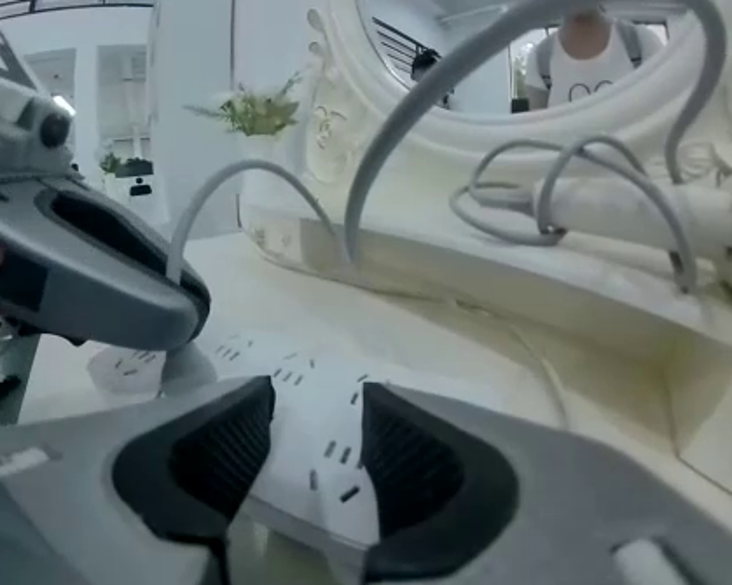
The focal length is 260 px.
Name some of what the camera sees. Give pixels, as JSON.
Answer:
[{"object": "power strip", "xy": [329, 482]}]

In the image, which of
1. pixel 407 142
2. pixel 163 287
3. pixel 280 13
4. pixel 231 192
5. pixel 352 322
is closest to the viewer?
pixel 163 287

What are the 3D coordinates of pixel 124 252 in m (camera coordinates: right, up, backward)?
(-0.113, 0.015, -0.092)

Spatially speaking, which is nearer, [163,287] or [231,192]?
[163,287]

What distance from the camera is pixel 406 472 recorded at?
87 millimetres

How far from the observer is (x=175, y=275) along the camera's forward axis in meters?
0.09

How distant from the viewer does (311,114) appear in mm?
383

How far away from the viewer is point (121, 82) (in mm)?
1557

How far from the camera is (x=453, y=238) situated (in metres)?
0.17

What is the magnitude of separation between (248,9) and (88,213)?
90.9cm

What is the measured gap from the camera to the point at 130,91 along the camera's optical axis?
168.8 cm

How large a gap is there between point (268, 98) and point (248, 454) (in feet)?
1.75

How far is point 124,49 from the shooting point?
1.29 meters

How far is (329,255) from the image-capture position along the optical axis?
32.5 centimetres

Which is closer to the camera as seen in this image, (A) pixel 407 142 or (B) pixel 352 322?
(B) pixel 352 322

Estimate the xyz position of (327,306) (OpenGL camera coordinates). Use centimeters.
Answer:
(-3.8, -1.4, -26.3)

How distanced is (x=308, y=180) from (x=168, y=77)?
0.65m

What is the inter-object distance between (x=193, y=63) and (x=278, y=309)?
893 millimetres
